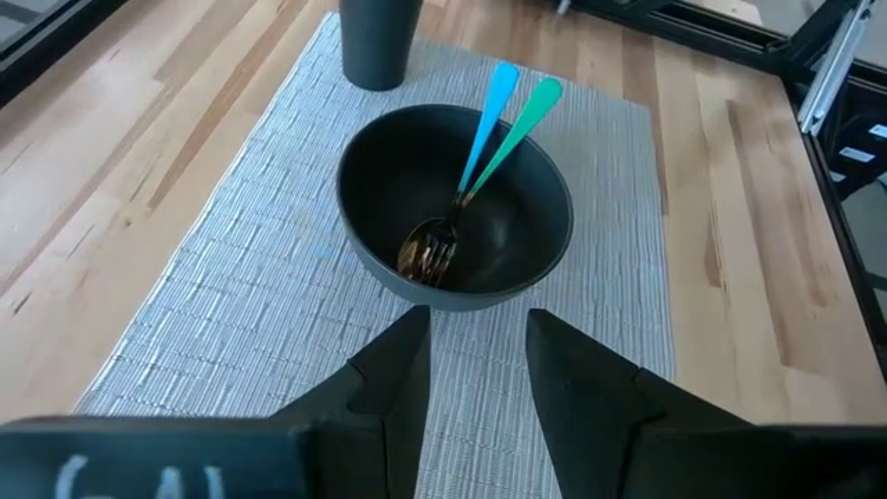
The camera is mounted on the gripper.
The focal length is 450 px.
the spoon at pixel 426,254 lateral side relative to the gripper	left
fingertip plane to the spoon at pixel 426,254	20.4 cm
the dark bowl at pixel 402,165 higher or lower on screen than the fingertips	higher
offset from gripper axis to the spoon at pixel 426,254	left: 2.6 cm, down: 5.4 cm
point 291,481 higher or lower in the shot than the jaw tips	lower
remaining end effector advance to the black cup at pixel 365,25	31.4 cm
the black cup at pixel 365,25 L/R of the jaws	left
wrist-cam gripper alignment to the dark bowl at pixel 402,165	left: 4.4 cm, up: 0.3 cm
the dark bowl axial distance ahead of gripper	24.1 cm
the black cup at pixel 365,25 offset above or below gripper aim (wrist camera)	up: 10.7 cm
